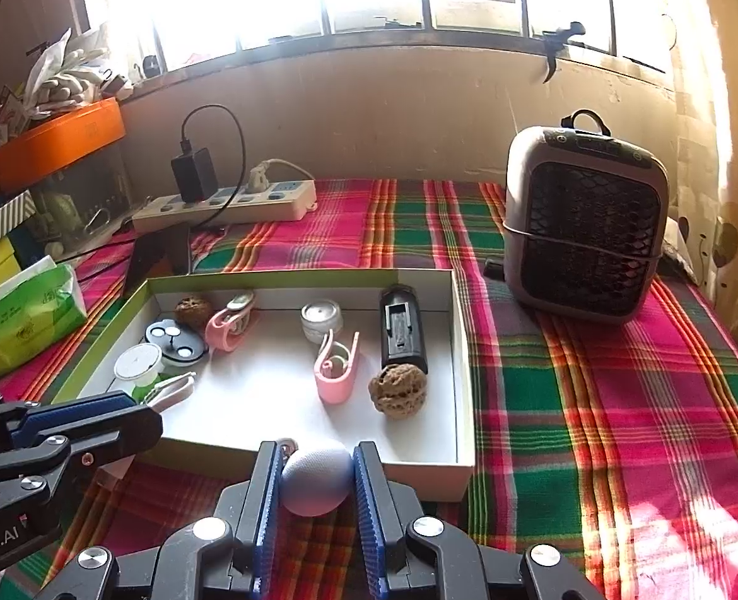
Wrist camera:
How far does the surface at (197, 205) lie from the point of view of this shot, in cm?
45.5 cm
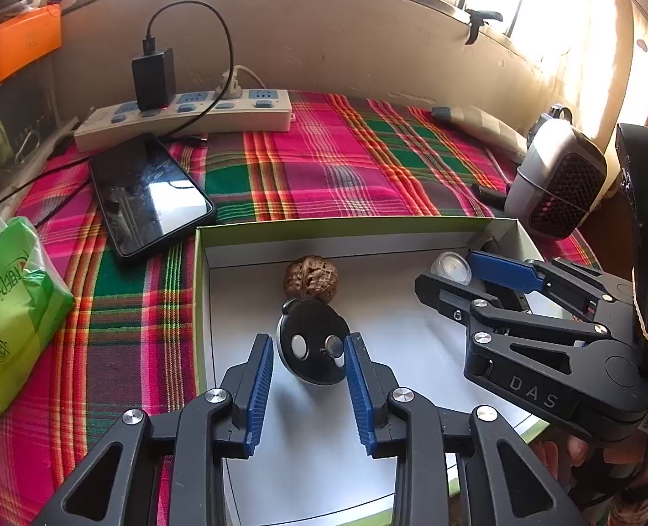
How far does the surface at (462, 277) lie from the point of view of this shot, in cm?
16.7 cm
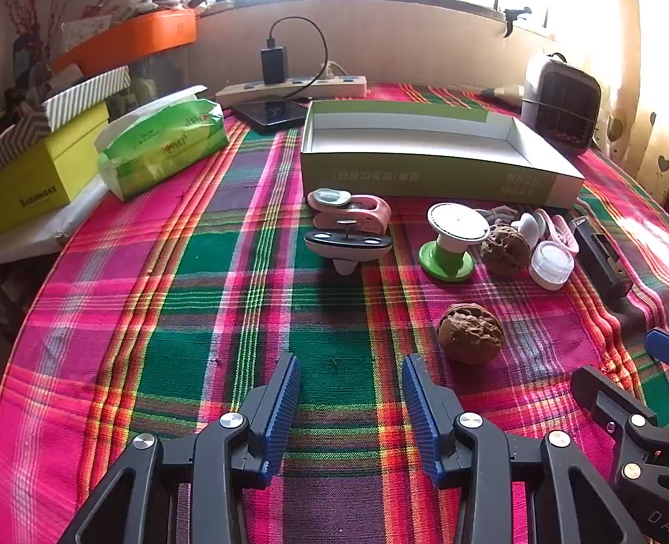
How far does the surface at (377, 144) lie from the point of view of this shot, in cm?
27.9 cm
